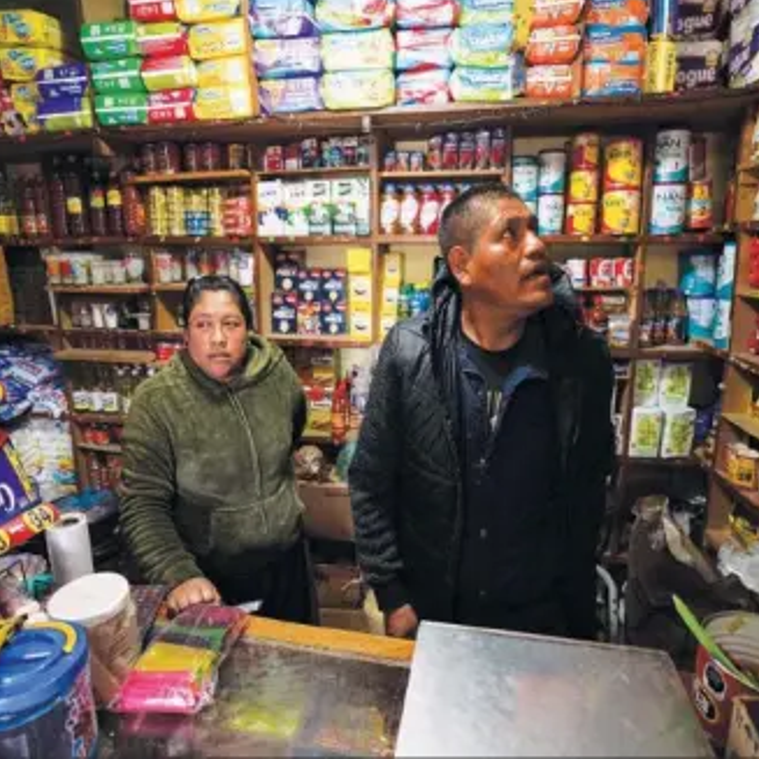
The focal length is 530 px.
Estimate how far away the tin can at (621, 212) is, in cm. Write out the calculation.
Edges: (622, 189), (622, 235)
Actual size ≈ 22.2 cm
Apparent size = 235 - 189 = 46 px
Depth = focal length * actual size / apparent size = 530 * 22.2 / 46 = 255.8 cm
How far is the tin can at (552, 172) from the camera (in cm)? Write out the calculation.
Edges: (552, 149), (552, 194)
Actual size ≈ 22.1 cm
Apparent size = 194 - 149 = 45 px
Depth = focal length * actual size / apparent size = 530 * 22.1 / 45 = 260.3 cm
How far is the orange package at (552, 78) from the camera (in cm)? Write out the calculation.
Edges: (524, 81), (581, 81)
Actual size ≈ 25.9 cm
Apparent size = 581 - 524 = 57 px
Depth = focal length * actual size / apparent size = 530 * 25.9 / 57 = 240.8 cm
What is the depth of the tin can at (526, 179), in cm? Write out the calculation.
Edges: (529, 155), (527, 203)
Actual size ≈ 23.7 cm
Apparent size = sqrt((529 - 527)^2 + (203 - 155)^2) = 48 px
Depth = focal length * actual size / apparent size = 530 * 23.7 / 48 = 261.7 cm
